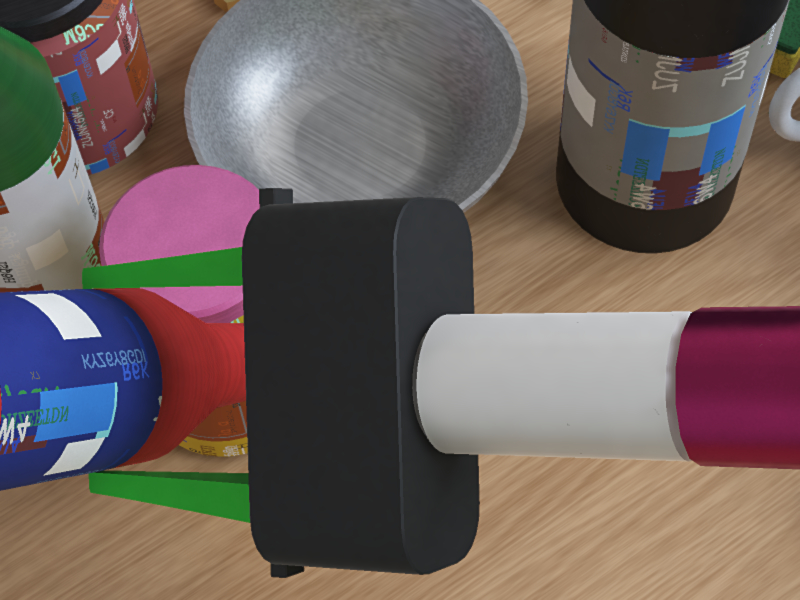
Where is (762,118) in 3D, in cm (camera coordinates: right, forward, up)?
(18.2, 83.0, 9.1)

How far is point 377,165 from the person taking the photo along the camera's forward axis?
818 millimetres

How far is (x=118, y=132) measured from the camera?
803mm

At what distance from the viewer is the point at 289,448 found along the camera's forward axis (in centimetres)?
48.0

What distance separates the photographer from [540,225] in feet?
2.637

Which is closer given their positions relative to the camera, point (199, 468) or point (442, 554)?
point (442, 554)

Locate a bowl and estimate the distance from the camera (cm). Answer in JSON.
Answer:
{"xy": [359, 98], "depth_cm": 83.8}

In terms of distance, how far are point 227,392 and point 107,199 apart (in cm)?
25.7

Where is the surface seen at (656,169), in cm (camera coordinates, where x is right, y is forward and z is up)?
(11.3, 73.0, 5.8)

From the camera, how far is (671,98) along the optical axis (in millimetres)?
683

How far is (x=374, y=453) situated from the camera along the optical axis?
46.6 cm

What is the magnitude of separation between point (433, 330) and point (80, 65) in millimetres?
337

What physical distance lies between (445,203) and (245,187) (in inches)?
7.36

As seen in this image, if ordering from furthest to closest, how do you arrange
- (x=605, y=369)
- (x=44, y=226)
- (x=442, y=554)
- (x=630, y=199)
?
(x=630, y=199), (x=44, y=226), (x=442, y=554), (x=605, y=369)

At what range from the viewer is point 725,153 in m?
0.733

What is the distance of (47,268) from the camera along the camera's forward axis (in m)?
0.729

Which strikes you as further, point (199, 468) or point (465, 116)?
point (465, 116)

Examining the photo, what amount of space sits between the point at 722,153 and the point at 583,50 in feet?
0.275
